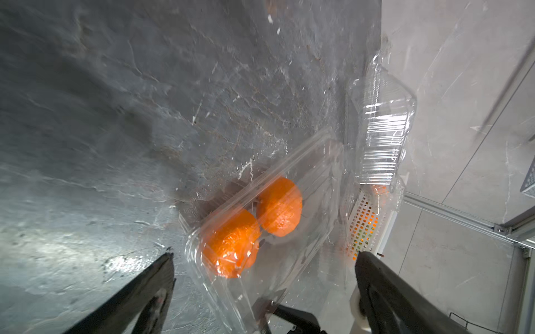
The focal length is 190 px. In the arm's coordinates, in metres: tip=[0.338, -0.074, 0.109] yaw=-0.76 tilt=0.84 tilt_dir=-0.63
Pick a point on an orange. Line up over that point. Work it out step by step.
Orange: pixel (231, 248)
Where the gripper would land: (181, 194)
Error right in the picture ≈ 0.021 m
Error up in the picture ≈ -0.045 m
Picture right, in the arm's axes = (cos(yaw), sin(yaw)) = (cos(-0.76), sin(-0.76)) = (0.725, -0.689)
Picture up, in the arm's axes = (-sin(yaw), cos(yaw)) = (0.689, 0.725)
Move = error right × picture right + error up × picture up = 0.021 × (0.725, -0.689) + (-0.045) × (0.689, 0.725) = (-0.016, -0.047) m
Target = tip + move = (0.338, -0.074) + (-0.016, -0.047) = (0.322, -0.121) m
Distance to move = √((-0.016)² + (-0.047)²) = 0.050 m
Lined up before moving (within 0.02 m)? 0.050 ≥ 0.02, so no
